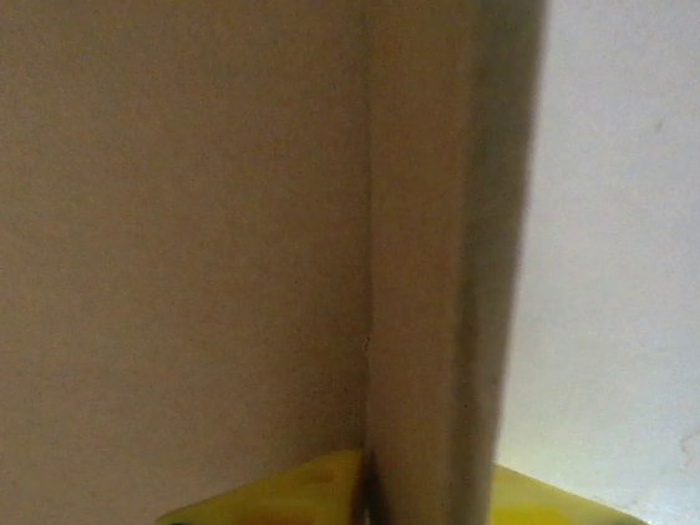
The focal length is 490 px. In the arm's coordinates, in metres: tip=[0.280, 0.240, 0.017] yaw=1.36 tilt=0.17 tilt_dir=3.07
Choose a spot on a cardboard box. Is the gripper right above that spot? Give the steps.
Cardboard box: pixel (436, 250)
Where the gripper would land: (403, 474)
Error right in the picture: about 0.004 m
Error up in the picture: about 0.048 m
Picture right, in the arm's axes = (cos(yaw), sin(yaw)) = (cos(1.36), sin(1.36)) = (0.209, 0.978)
Picture up, in the arm's axes = (-sin(yaw), cos(yaw)) = (-0.978, 0.209)
Move = error right * picture right + error up * picture up = 0.004 * (0.209, 0.978) + 0.048 * (-0.978, 0.209) = (-0.046, 0.014) m
Goal = tip + move = (0.280, 0.240) + (-0.046, 0.014) = (0.234, 0.254) m
Length of the move = sqrt((-0.046)^2 + 0.014^2) = 0.048 m
Lined up (within 0.02 m)? 0.048 >= 0.02, so no
